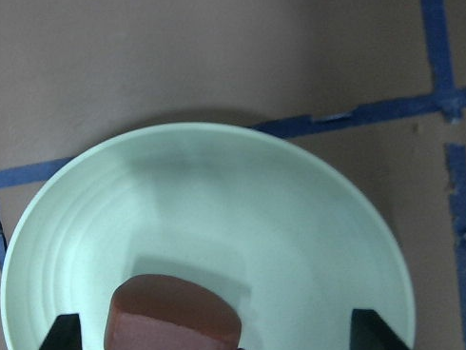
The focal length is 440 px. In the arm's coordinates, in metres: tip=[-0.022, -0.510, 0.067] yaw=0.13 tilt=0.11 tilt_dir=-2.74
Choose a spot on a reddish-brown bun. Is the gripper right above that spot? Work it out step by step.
Reddish-brown bun: at (173, 330)
Spot straight below the gripper: (217, 258)
Gap right in the picture ~ -0.017 m
Gap up in the picture ~ -0.017 m
Picture right, in the arm's axes = (cos(yaw), sin(yaw)) = (cos(0.13), sin(0.13)) = (0.992, 0.130)
Picture up, in the arm's axes = (-sin(yaw), cos(yaw)) = (-0.130, 0.992)
Move = gap right * picture right + gap up * picture up = -0.017 * (0.992, 0.130) + (-0.017) * (-0.130, 0.992) = (-0.015, -0.019) m
Target = tip + move = (-0.022, -0.510) + (-0.015, -0.019) = (-0.037, -0.529) m
Length of the move = sqrt((-0.015)**2 + (-0.019)**2) = 0.024 m
Lined up (within 0.02 m)? 0.024 >= 0.02, so no
